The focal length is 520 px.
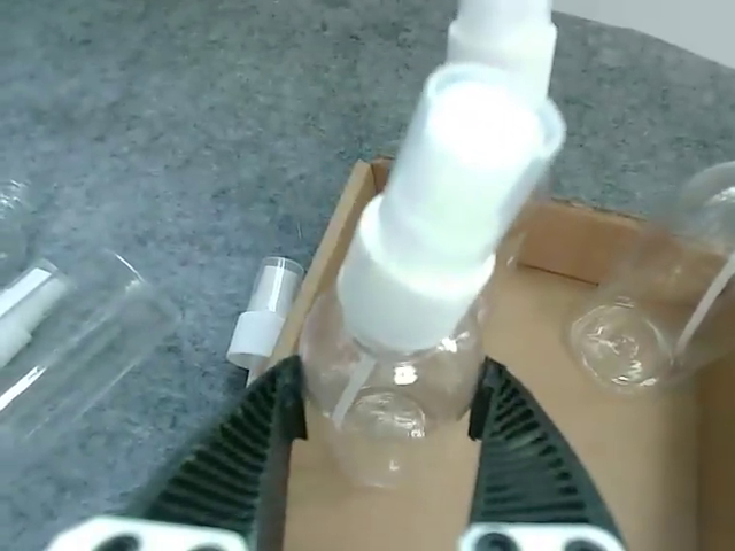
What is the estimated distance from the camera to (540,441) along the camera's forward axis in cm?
9.4

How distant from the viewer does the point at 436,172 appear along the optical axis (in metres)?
0.063

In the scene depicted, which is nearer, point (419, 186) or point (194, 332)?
point (419, 186)

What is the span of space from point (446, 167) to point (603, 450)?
163 mm

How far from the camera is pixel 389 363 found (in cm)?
9.9

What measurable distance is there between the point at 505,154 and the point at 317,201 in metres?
0.184

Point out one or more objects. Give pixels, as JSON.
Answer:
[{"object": "clear bottle", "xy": [391, 419]}]

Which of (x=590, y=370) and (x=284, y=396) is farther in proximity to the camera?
(x=590, y=370)

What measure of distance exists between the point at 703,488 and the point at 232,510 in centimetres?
16.9

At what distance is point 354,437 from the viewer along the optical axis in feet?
0.390

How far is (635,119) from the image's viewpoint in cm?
26.8

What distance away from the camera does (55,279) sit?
0.210m

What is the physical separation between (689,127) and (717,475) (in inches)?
6.99

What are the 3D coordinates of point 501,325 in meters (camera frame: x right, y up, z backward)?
(0.048, -0.020, -0.209)

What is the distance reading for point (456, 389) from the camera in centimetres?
10.8

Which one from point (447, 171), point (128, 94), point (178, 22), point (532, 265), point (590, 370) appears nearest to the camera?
point (447, 171)

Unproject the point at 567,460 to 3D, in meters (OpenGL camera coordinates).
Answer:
(0.032, -0.031, -0.088)

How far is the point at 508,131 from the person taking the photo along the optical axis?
6.2cm
